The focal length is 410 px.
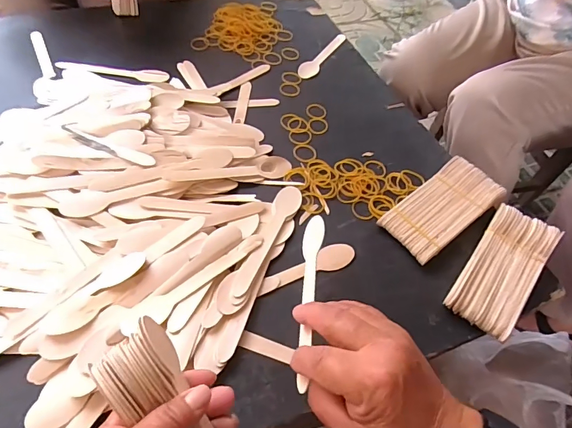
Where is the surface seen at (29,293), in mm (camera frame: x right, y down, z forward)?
(-232, 72, 366)

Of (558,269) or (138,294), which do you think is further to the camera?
(558,269)

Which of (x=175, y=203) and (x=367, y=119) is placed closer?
(x=175, y=203)

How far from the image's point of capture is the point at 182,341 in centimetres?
34.7

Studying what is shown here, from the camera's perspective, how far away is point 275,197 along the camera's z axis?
1.517ft

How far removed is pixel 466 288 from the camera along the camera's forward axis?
40.8 cm

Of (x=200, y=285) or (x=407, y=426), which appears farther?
(x=200, y=285)

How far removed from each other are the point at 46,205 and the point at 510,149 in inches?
24.11

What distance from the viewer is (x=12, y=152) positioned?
0.44m

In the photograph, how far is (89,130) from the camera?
46.2cm

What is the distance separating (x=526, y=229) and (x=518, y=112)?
8.62 inches

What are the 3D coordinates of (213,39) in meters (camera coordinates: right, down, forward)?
(-0.113, -0.275, 0.637)

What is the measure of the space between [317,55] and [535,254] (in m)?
0.43

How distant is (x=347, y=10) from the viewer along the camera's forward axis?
1581 mm

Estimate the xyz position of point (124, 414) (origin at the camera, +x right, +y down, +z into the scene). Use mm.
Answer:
(-99, 123, 248)

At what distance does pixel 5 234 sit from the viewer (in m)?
0.39

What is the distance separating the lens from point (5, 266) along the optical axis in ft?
1.24

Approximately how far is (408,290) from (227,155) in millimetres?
252

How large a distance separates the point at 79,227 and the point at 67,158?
87 mm

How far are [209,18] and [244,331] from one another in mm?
545

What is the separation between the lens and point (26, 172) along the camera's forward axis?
1.389 feet

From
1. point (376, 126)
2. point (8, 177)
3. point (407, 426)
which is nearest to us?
point (407, 426)

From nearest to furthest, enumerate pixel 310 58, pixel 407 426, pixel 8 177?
pixel 407 426, pixel 8 177, pixel 310 58
